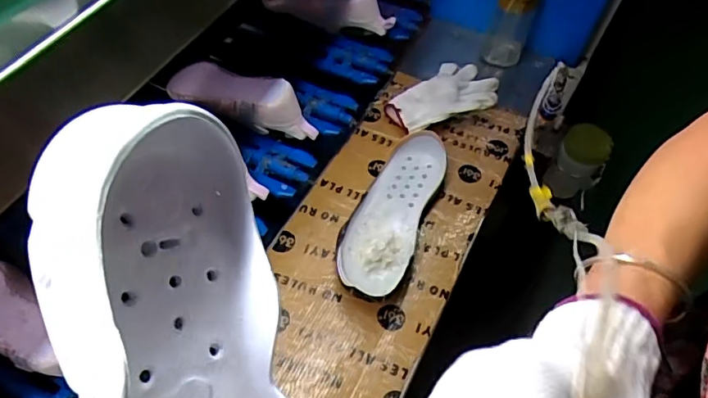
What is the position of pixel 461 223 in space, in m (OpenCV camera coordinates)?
(0.146, 0.033, 0.701)

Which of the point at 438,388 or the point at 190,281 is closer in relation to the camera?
the point at 190,281

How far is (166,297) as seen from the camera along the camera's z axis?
0.638 feet

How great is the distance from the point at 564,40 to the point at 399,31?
0.925 feet

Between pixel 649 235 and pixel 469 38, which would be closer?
pixel 649 235

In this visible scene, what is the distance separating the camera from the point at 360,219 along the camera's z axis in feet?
2.194

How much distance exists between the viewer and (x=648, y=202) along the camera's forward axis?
1.063 ft

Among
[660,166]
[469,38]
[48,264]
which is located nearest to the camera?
[48,264]

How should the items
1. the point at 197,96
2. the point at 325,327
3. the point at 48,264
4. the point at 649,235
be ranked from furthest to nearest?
the point at 197,96, the point at 325,327, the point at 649,235, the point at 48,264

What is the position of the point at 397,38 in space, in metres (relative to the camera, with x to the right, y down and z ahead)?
(0.073, -0.273, 0.880)

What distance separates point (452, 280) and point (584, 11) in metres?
0.526

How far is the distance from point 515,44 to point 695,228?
57.5cm

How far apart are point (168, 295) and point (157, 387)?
3.3cm

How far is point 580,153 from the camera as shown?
2.721ft

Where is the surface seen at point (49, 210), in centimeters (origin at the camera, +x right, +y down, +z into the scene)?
(-9.9, 0.4, 16.8)

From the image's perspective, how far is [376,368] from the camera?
587 mm

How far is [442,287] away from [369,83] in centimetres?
37.2

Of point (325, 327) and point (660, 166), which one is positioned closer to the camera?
point (660, 166)

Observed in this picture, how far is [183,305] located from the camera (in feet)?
0.654

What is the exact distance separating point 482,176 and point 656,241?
0.445 m

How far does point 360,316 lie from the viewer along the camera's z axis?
0.629m

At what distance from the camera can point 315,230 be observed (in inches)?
26.92

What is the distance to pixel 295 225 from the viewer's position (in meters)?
0.683
